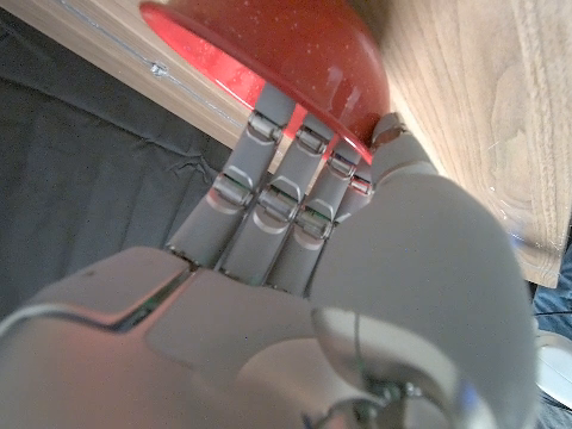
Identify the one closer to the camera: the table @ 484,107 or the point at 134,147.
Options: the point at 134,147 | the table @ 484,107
the table @ 484,107
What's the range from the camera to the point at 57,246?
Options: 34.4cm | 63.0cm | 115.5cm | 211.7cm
63.0cm
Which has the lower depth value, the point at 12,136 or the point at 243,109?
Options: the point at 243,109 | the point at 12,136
the point at 243,109
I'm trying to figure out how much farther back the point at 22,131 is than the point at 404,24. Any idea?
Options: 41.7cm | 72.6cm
41.7cm
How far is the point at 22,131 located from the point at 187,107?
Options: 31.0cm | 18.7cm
31.0cm
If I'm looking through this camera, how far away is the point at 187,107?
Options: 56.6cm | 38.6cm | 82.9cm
56.6cm
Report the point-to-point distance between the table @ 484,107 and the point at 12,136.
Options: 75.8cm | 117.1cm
75.8cm
